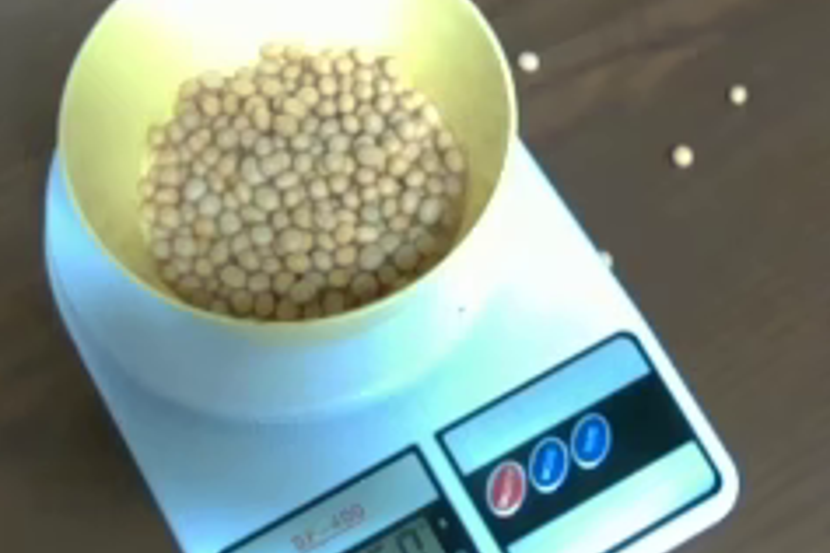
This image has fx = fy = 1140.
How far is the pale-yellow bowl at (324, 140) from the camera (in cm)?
30.7
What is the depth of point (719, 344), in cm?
36.1
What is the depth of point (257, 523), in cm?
32.6
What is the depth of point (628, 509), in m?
0.331
